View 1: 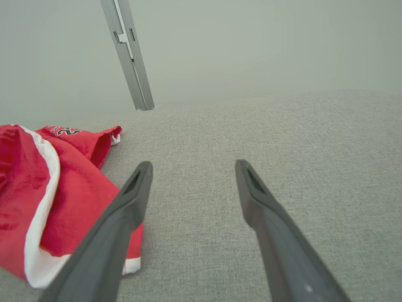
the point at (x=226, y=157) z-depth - 267 mm
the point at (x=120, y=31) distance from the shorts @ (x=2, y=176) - 565 mm
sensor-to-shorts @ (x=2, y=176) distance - 223 mm
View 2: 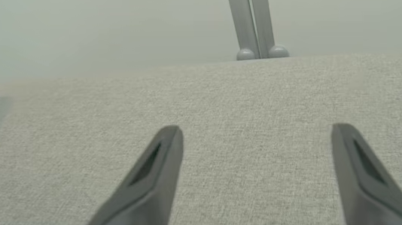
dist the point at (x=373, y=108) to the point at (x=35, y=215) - 259 mm
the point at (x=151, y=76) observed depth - 435 mm
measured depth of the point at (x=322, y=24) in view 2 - 681 mm
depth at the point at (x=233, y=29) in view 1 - 635 mm
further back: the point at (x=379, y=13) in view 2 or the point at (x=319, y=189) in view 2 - The point at (x=379, y=13) in view 2
